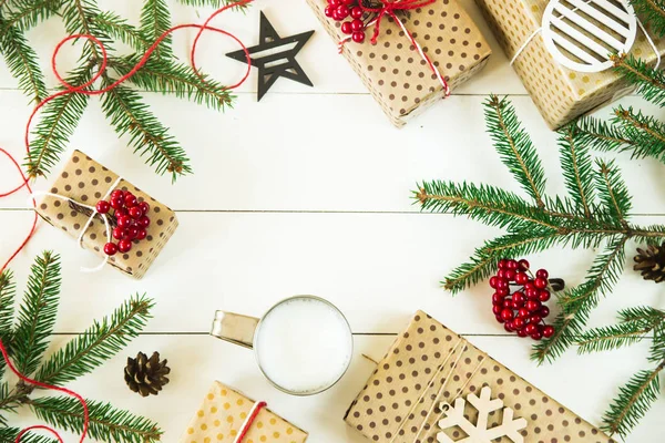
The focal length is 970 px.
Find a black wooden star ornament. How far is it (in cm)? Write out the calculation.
Pixel: (275, 57)
Edge pixels: (229, 52), (313, 84)
Apparent size = √((313 - 229)² + (84 - 52)²) = 90 px
Actual size ≈ 8.0 cm
Depth = focal length · actual size / apparent size = 970 · 8.0 / 90 = 86.2 cm
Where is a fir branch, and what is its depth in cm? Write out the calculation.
Pixel: (582, 301)
Edge pixels: (540, 362), (626, 237)
Apparent size = √((626 - 540)² + (362 - 237)²) = 152 px
Actual size ≈ 12.9 cm
Depth = focal length · actual size / apparent size = 970 · 12.9 / 152 = 82.3 cm
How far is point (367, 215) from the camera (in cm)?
86.0
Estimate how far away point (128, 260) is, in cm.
79.8
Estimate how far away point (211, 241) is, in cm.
85.4
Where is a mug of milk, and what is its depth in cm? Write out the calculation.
Pixel: (294, 342)
Edge pixels: (213, 322), (350, 357)
Apparent size = √((350 - 213)² + (357 - 322)²) = 141 px
Actual size ≈ 11.3 cm
Depth = focal length · actual size / apparent size = 970 · 11.3 / 141 = 77.7 cm
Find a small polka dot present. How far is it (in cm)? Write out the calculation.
Pixel: (108, 215)
Edge pixels: (54, 181), (161, 250)
Apparent size = √((161 - 54)² + (250 - 181)²) = 127 px
Actual size ≈ 10.5 cm
Depth = focal length · actual size / apparent size = 970 · 10.5 / 127 = 80.2 cm
